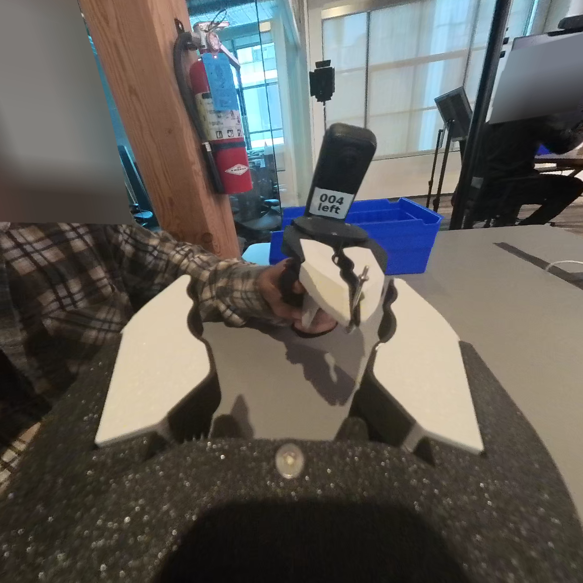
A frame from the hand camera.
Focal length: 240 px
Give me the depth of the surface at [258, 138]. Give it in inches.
169.4 inches
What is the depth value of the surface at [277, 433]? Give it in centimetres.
21.6 centimetres
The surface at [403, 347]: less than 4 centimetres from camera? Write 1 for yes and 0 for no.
0
